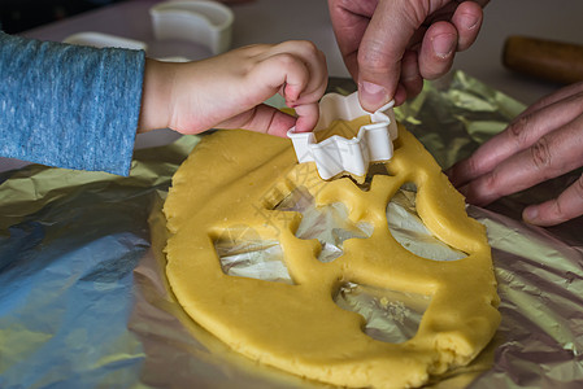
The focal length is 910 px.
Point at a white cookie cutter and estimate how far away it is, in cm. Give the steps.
Location: (343, 147)
Opposite edges: (296, 151), (396, 125)
Apparent size = sqrt((396 - 296)^2 + (151 - 125)^2) = 103 px
True size: about 5.5 cm
Distance = focal length * true size / apparent size = 910 * 5.5 / 103 = 48.6 cm
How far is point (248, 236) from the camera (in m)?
0.490
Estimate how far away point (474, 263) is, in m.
0.469
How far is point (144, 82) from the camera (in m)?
0.459
